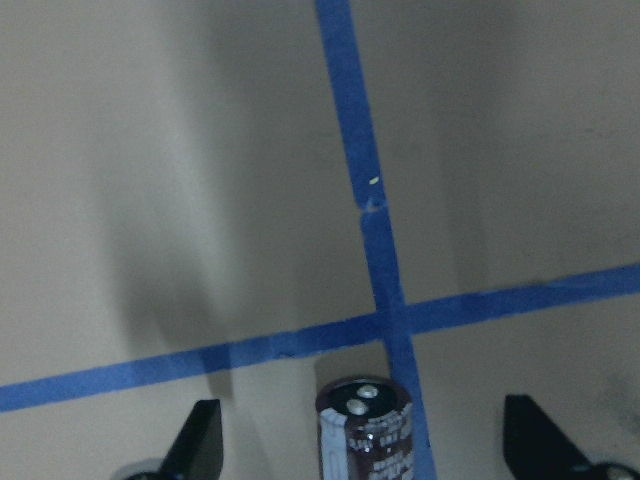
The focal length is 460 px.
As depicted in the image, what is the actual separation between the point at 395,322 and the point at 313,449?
5.7 cm

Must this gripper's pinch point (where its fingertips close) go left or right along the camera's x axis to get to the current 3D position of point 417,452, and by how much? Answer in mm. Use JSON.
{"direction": "right", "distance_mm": 22}

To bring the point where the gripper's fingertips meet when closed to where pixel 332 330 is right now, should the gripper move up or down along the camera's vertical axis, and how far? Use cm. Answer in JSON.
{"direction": "up", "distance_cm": 2.7}

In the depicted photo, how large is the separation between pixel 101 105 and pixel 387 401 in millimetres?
130

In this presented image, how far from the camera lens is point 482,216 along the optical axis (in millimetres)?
152

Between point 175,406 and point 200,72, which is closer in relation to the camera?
point 200,72

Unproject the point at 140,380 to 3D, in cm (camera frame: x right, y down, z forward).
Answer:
(-6.6, 5.1, 16.5)

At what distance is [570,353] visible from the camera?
16.1 centimetres

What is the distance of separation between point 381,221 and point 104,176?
92mm

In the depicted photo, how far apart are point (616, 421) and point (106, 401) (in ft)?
0.607

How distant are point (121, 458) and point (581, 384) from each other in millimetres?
170

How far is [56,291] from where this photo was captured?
159 millimetres

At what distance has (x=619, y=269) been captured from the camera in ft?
0.510

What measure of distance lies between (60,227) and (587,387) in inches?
7.50

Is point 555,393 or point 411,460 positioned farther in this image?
point 555,393

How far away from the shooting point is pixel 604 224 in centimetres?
15.2

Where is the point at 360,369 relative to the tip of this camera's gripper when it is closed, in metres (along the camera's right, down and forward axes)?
(0.001, -0.013, 0.003)

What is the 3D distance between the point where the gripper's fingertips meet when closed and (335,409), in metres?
0.021

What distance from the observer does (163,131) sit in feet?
0.484

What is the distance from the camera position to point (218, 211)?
0.153 meters

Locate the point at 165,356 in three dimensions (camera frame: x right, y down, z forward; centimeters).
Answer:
(-5.6, 4.1, 16.3)

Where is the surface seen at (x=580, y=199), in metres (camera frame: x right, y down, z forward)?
(0.083, -0.013, 0.151)

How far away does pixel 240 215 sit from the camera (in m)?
0.153

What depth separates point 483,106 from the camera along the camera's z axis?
0.145 metres
